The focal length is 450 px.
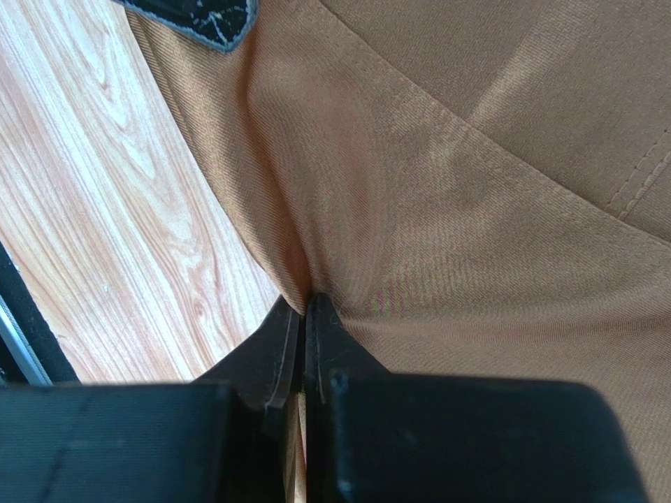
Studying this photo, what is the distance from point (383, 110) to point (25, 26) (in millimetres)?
130

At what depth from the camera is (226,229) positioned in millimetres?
161

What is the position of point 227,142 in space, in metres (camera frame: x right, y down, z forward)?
(-0.032, -0.032, 0.131)

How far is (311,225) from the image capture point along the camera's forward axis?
0.145m

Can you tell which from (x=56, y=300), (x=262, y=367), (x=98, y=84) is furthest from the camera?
(x=56, y=300)

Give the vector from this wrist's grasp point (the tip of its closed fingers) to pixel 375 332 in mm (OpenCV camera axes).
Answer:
(25, 11, 5)

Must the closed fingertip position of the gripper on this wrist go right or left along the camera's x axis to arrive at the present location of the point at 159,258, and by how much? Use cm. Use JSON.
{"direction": "left", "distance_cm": 5.6}

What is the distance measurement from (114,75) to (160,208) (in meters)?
0.048

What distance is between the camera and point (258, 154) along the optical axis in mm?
135

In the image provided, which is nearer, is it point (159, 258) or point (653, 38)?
point (653, 38)

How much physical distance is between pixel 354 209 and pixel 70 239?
11.6 centimetres

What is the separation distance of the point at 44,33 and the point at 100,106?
0.103ft

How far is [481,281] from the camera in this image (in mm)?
145

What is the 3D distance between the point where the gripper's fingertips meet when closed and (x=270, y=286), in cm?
2.0

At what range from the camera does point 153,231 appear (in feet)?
0.545

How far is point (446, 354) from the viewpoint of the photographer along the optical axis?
6.19 inches

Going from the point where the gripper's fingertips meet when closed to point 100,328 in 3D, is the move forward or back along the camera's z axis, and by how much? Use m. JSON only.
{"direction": "forward", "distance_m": 0.035}

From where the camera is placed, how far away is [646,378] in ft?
0.495

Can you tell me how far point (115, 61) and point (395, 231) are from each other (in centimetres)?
11.2

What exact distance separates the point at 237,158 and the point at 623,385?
0.143 m

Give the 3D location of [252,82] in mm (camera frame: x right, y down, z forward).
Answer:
(-25, -51, 133)

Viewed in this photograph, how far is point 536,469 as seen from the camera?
0.031m

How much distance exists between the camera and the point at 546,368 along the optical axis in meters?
0.155

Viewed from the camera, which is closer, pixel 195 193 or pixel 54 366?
pixel 195 193

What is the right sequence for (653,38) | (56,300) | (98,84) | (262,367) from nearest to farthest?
(262,367), (653,38), (98,84), (56,300)

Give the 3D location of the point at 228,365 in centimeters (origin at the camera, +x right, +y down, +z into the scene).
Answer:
(-2.1, 2.2, 8.5)

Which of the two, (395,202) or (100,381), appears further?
(100,381)
